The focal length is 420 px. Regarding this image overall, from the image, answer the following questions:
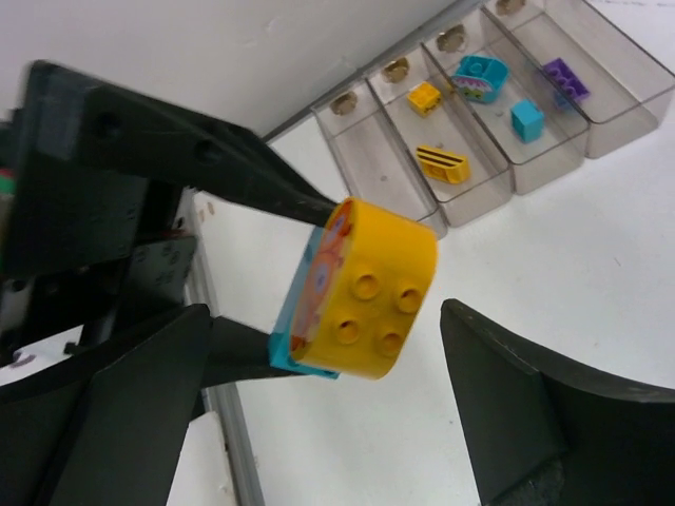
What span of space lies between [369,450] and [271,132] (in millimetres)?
539

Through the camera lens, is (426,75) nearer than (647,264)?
No

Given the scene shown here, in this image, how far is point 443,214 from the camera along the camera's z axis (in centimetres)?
43.4

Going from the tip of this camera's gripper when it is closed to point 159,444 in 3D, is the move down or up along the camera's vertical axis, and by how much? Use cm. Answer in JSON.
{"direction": "down", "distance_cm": 3.0}

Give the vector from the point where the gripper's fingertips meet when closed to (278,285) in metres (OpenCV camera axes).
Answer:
(-0.072, 0.018, 0.385)

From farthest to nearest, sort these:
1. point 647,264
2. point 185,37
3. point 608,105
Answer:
point 185,37, point 608,105, point 647,264

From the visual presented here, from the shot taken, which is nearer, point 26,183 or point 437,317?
point 26,183

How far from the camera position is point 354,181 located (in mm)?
547

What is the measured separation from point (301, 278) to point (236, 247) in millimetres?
433

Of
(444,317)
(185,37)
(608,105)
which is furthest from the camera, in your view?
(185,37)

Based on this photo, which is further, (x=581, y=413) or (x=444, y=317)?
(x=444, y=317)

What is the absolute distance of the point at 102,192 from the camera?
0.441 ft

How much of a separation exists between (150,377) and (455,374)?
3.49 inches

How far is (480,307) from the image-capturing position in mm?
420

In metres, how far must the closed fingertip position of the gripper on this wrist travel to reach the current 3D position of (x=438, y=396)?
0.299

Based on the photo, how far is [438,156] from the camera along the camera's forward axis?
474mm

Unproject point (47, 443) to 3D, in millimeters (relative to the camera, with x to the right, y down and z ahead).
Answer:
(-48, 31, 67)

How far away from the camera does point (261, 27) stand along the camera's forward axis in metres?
0.581

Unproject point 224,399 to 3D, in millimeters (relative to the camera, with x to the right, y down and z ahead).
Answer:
(-139, 172, 499)

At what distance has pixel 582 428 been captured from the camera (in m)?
0.063

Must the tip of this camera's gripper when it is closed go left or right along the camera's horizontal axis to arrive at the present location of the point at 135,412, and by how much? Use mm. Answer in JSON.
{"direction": "left", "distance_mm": 42}

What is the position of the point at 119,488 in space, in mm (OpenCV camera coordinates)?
(-47, 50, 88)

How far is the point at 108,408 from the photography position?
0.276 ft

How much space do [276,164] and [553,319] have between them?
325mm

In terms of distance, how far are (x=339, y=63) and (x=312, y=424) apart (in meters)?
0.547

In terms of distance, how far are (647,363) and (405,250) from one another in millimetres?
329

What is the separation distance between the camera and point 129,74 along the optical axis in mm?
559
